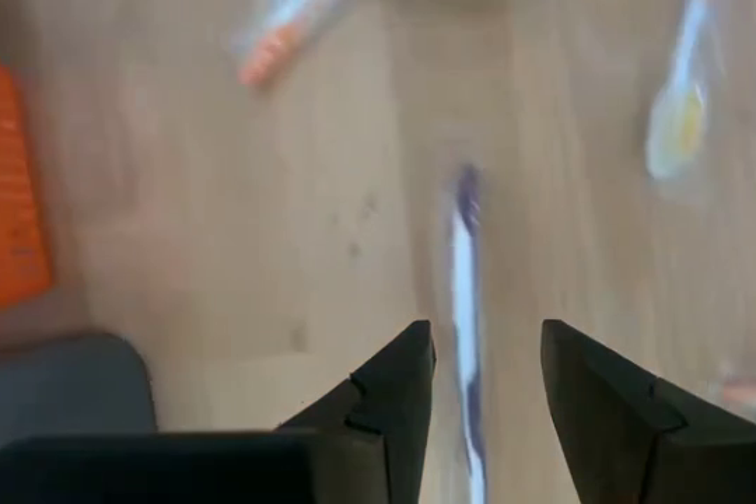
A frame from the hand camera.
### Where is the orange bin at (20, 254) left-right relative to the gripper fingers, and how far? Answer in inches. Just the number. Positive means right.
-6.8

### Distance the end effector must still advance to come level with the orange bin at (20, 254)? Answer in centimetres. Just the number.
6.6

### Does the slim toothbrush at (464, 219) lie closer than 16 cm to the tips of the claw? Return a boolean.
true

